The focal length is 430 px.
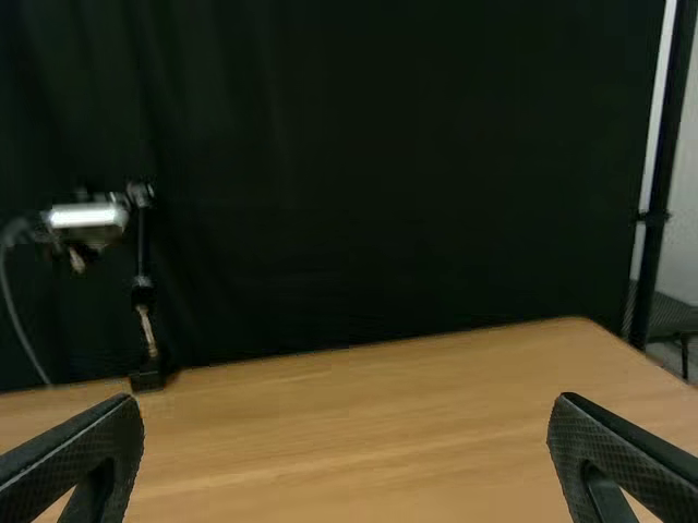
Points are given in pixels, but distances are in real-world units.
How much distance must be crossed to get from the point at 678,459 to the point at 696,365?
183.9cm

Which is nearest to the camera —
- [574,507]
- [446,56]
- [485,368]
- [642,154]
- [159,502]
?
[574,507]

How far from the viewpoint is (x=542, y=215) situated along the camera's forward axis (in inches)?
30.15

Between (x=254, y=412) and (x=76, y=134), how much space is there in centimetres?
50.3

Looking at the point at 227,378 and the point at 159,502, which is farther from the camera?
the point at 227,378

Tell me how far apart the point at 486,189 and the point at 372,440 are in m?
0.47

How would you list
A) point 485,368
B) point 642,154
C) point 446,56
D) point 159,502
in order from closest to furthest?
point 159,502, point 485,368, point 446,56, point 642,154

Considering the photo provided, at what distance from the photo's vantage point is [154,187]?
0.69m

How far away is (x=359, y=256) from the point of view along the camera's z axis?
2.472 ft

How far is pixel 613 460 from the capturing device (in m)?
0.07

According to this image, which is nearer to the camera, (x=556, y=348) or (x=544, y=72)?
(x=556, y=348)

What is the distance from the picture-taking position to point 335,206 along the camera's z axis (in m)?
0.72

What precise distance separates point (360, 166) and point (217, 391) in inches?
16.37

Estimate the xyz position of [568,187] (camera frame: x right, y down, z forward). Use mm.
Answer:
(407, -136, 755)

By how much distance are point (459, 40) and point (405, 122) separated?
0.15 metres

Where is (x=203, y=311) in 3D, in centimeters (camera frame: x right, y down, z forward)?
(-24.8, 8.5, 75.7)

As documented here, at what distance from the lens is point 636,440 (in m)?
0.07

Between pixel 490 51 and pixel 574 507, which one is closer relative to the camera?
pixel 574 507

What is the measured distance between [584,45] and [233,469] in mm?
806

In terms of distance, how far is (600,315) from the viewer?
0.84 m

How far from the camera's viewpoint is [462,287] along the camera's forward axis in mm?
794

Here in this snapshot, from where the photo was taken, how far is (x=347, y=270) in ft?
2.49

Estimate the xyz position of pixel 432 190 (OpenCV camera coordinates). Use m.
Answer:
(0.155, -0.127, 0.730)
